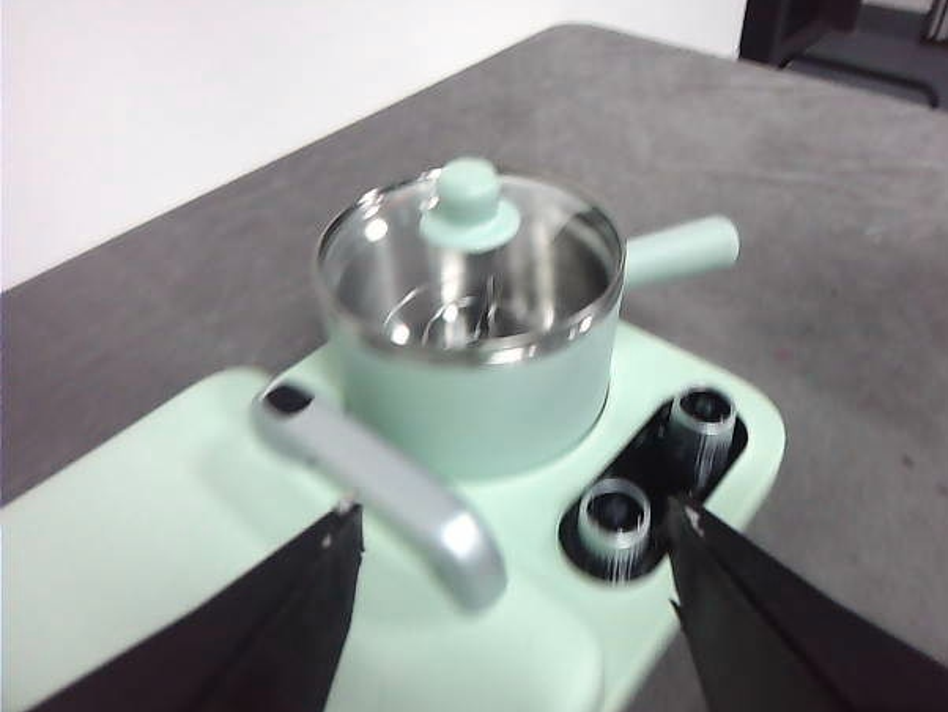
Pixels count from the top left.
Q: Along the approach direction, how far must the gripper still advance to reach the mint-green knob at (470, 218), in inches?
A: Roughly 9.2 inches ahead of the tips.
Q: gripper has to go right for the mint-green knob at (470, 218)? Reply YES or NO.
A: NO
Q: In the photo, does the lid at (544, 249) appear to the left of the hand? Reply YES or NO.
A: NO
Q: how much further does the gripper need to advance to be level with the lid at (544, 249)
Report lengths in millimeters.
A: 308 millimeters forward.
